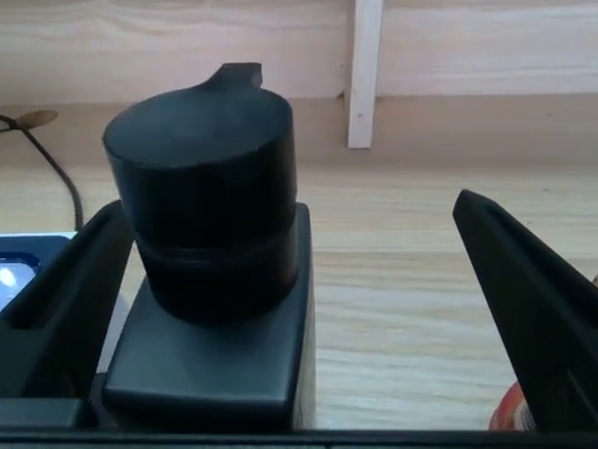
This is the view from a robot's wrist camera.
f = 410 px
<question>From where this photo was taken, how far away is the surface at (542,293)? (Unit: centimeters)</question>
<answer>8.7</answer>
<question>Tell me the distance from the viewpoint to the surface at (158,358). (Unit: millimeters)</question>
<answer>72</answer>
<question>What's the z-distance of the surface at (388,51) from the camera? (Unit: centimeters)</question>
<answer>37.2</answer>
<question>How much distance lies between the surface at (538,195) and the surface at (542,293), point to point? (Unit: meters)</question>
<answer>0.214</answer>
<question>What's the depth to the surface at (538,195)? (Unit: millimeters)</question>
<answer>272</answer>
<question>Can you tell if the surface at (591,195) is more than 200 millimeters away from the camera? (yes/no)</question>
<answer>Yes.</answer>
